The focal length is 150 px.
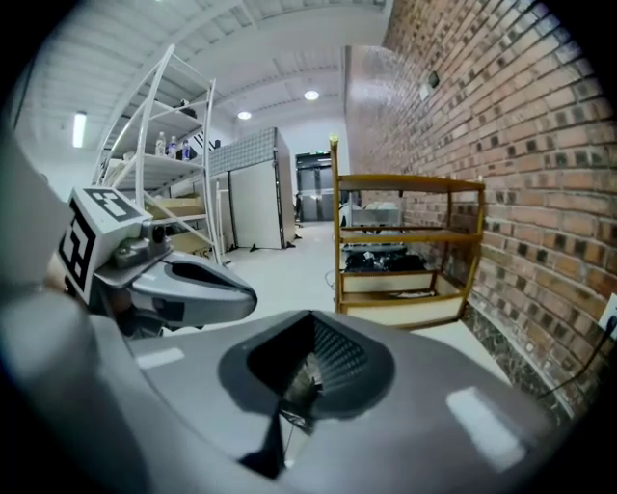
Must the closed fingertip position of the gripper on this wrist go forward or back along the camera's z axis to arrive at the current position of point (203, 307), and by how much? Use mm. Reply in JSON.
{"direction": "back", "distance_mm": 21}

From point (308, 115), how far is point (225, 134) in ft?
10.842

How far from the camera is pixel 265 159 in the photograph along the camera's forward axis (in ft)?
6.270

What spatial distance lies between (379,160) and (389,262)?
1.670 m

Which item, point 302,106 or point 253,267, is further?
point 302,106

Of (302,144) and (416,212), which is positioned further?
(302,144)

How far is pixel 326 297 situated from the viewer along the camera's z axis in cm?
92.7

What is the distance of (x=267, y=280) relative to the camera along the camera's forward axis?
4.034ft

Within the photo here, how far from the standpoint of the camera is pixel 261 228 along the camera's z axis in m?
2.195

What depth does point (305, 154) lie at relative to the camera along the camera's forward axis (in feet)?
17.035

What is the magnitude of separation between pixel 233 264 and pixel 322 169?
5002 mm

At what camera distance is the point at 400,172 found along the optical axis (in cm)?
129.3

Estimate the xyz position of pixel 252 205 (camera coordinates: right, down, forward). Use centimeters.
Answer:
(-90.8, -56.1, 215.2)

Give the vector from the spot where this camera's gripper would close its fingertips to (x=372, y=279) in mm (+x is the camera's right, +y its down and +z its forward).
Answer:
(378, 170, 712)

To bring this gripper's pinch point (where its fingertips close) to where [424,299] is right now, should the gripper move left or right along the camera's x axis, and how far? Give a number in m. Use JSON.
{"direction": "right", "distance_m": 0.497}

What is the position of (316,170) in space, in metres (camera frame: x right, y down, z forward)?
(0.243, -2.769, 5.306)

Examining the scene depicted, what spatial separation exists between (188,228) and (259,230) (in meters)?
1.312

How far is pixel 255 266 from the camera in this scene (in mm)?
1573

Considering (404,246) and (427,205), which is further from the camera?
(404,246)

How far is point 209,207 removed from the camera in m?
1.104

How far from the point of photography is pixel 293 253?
6.498ft

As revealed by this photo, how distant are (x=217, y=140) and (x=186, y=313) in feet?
18.830

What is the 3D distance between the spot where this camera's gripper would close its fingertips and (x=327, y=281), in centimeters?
108.9

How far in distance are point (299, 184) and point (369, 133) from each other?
3.737 meters

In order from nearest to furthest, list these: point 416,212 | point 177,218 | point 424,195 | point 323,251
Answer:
point 177,218
point 424,195
point 416,212
point 323,251

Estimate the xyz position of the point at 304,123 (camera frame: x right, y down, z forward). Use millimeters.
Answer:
(-244, -4649, 4780)

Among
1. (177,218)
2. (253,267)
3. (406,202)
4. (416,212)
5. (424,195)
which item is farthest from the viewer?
(253,267)
